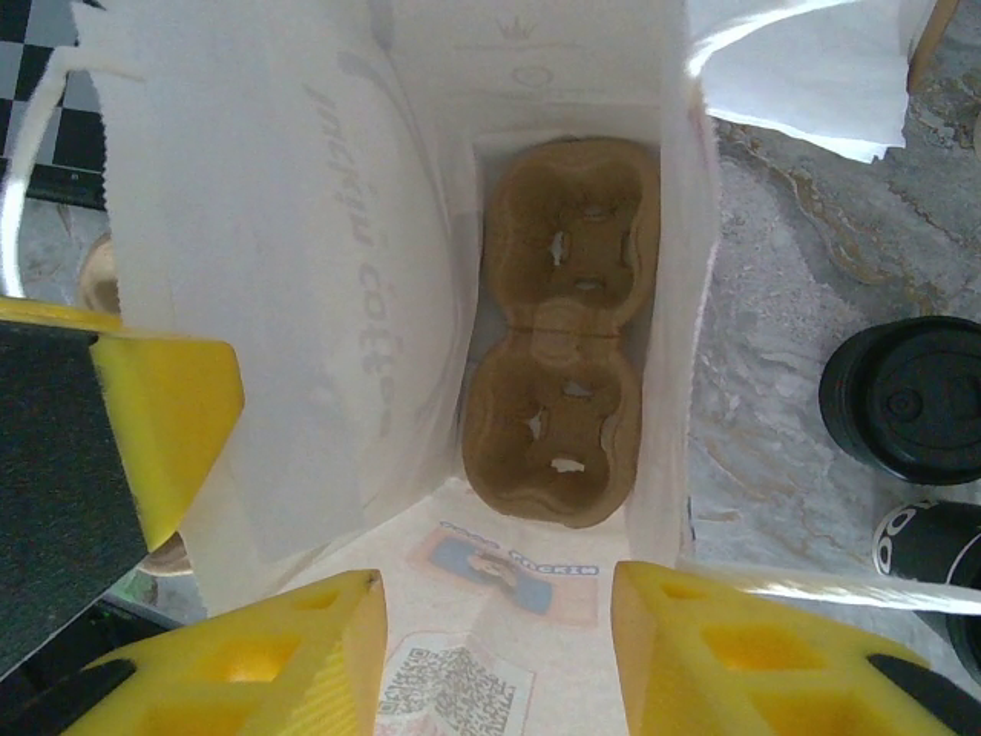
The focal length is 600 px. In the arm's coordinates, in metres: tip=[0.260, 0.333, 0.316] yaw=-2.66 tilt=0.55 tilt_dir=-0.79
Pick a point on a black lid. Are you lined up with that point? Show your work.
Black lid: at (921, 387)
Where the gripper would land: (580, 458)
Error right in the picture ≈ 0.176 m
Error up in the picture ≈ 0.038 m
Picture right, in the arm's axes = (cos(yaw), sin(yaw)) = (cos(-2.66), sin(-2.66)) = (-0.886, -0.463)
Picture up, in the arm's axes = (-sin(yaw), cos(yaw)) = (0.463, -0.886)
Move = error right * picture right + error up * picture up = 0.176 * (-0.886, -0.463) + 0.038 * (0.463, -0.886) = (-0.138, -0.115) m
Goal = tip + move = (0.260, 0.333) + (-0.138, -0.115) = (0.122, 0.218) m
Distance to move = sqrt((-0.138)^2 + (-0.115)^2) = 0.180 m
Lined up (within 0.02 m)? 0.180 >= 0.02, so no
